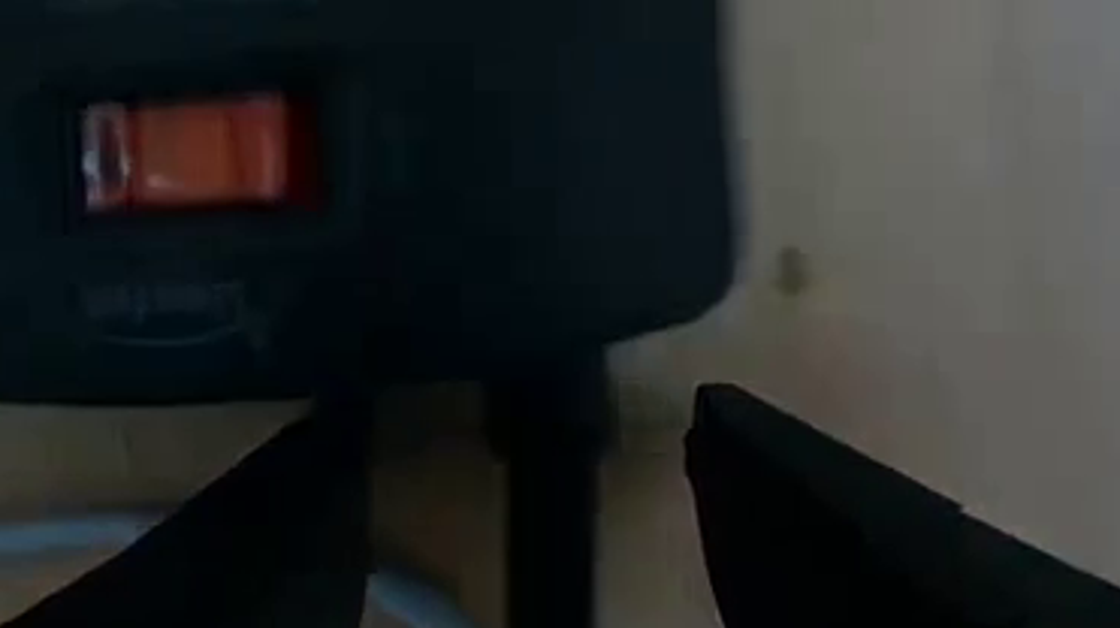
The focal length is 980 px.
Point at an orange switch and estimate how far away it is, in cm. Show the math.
Pixel: (182, 158)
Edge pixels: (81, 155), (314, 148)
Size in the image = sqrt((314 - 81)^2 + (155 - 148)^2) = 233 px
Physical size ≈ 2.0 cm
Depth = focal length * physical size / size in the image = 980 * 2.0 / 233 = 8.4 cm
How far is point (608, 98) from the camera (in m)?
0.087
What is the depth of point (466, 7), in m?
0.086
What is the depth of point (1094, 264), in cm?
11.2
